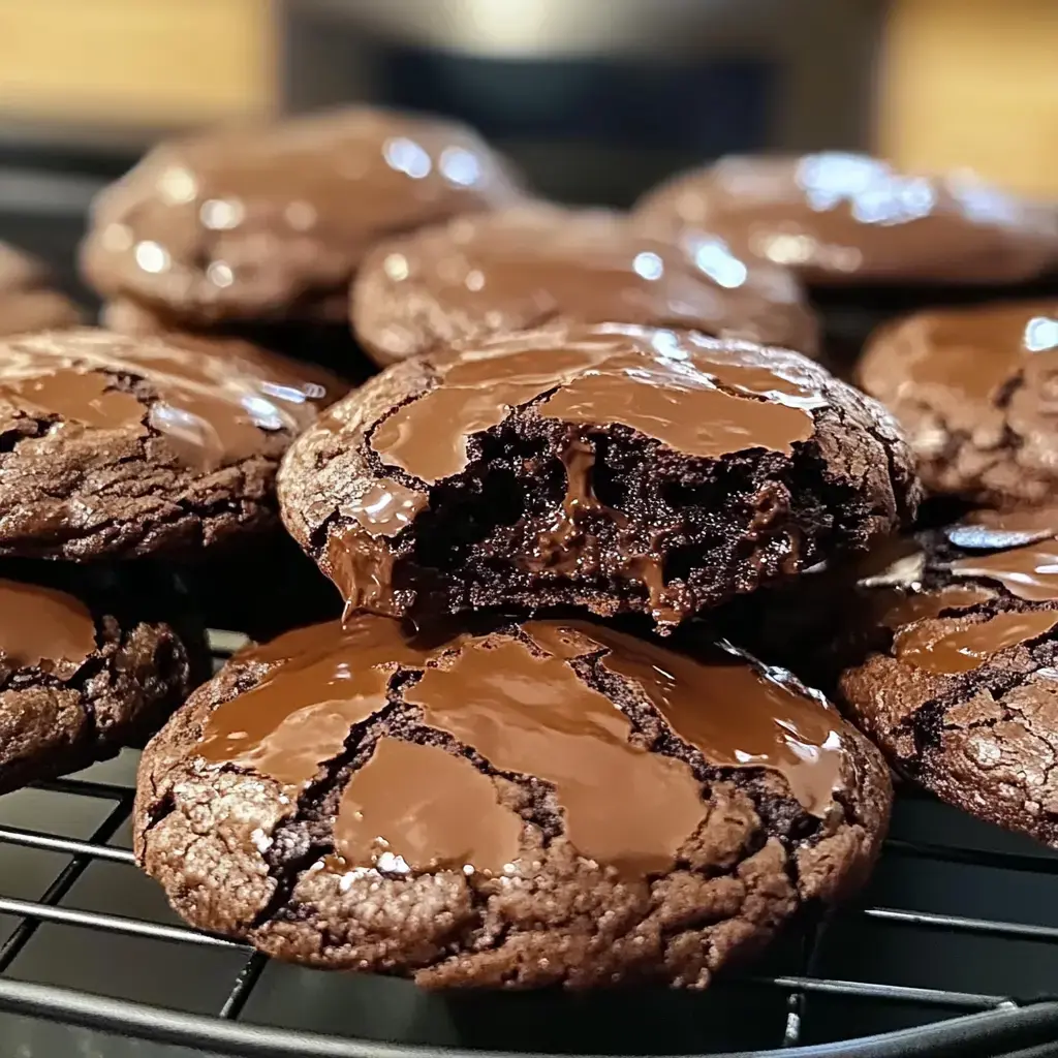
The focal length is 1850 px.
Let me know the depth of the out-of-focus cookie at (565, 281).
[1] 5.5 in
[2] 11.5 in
2
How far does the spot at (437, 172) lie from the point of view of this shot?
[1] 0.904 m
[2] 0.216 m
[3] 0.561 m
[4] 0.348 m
4
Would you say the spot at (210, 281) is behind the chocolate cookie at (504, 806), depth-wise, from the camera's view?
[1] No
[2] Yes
2
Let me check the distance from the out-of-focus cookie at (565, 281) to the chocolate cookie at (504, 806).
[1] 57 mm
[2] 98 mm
2
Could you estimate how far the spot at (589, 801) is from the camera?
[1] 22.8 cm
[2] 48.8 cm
1
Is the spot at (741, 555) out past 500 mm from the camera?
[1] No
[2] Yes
1
